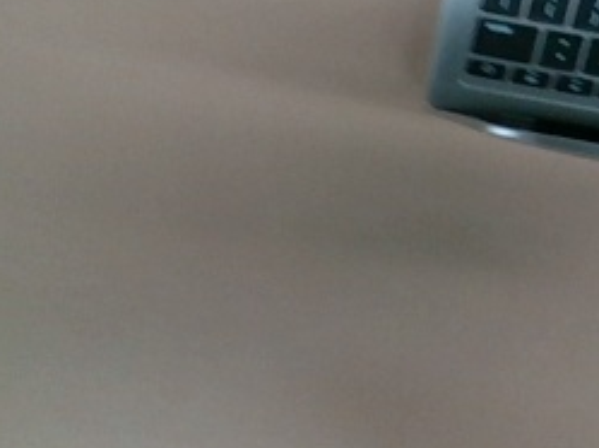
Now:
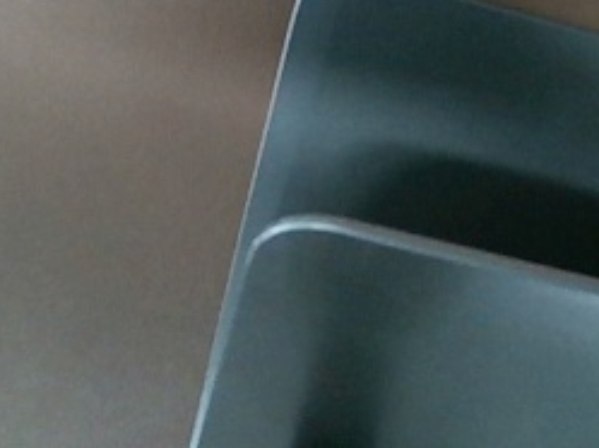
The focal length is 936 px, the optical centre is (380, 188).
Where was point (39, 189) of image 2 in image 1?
out of view
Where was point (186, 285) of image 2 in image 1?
out of view
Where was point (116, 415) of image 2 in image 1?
out of view
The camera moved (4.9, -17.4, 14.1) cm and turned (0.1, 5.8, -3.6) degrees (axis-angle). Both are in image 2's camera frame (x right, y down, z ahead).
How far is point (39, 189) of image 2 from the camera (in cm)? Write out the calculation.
In image 1: out of view, so can't triangulate
Estimated depth ≈ 20.0 cm
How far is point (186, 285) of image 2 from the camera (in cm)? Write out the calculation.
In image 1: out of view, so can't triangulate
Estimated depth ≈ 21.1 cm
